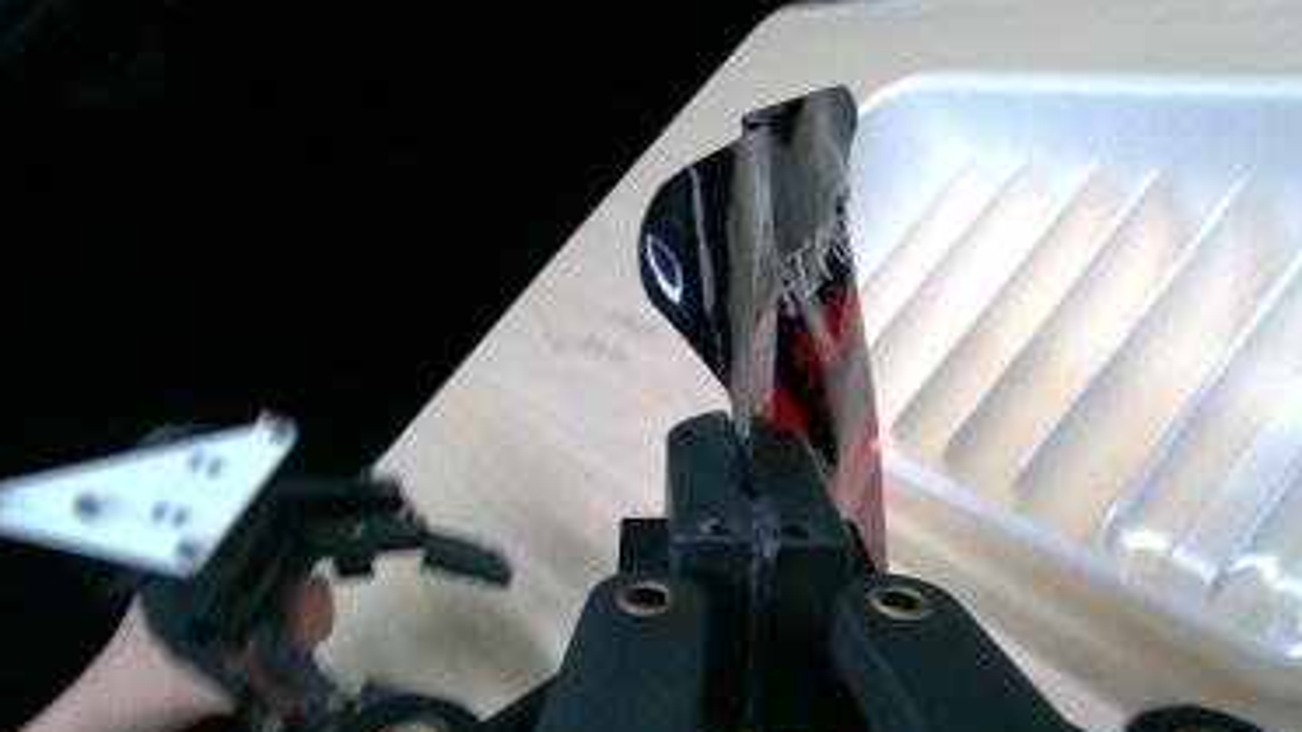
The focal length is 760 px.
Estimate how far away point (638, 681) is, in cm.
6.1
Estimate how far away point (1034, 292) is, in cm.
30.0
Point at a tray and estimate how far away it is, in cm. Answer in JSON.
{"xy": [1125, 250], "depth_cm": 28.8}
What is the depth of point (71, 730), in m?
0.314
